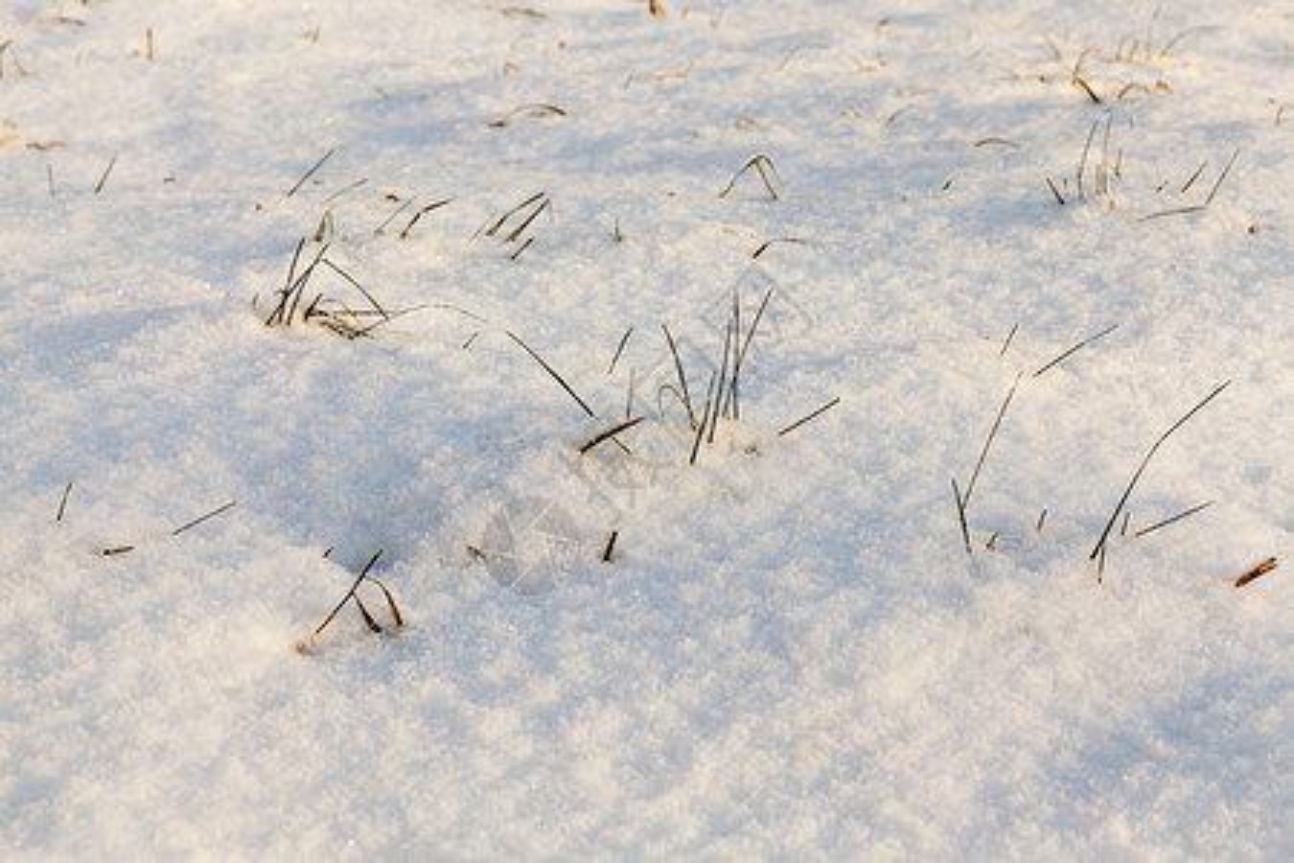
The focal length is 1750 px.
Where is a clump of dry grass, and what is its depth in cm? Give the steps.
Location: (358, 605)
Endpoints: (300, 651), (383, 585)
Span in pixels = √((383 − 300)² + (651 − 585)²) = 106 px
Physical span ≈ 4.9 cm
Depth = focal length × physical span / span in pixels = 1750 × 4.9 / 106 = 80.9 cm
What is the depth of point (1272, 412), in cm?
96.4
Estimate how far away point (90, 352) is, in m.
0.993
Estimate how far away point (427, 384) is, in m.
0.979
